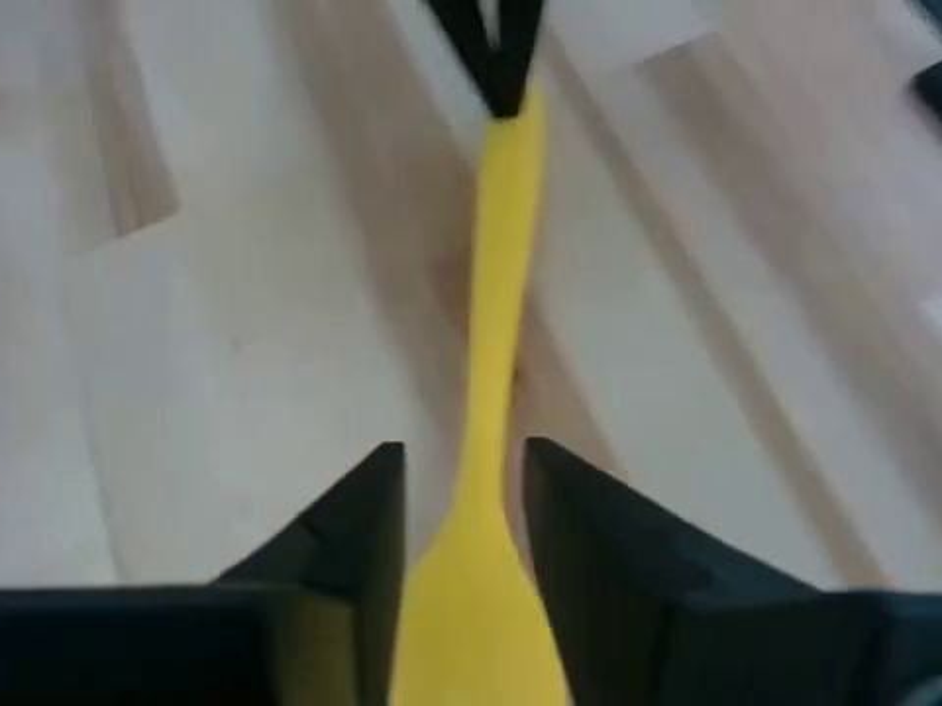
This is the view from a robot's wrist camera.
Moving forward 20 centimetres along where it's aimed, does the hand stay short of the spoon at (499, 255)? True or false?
False.
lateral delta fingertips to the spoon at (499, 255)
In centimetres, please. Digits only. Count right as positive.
1.4
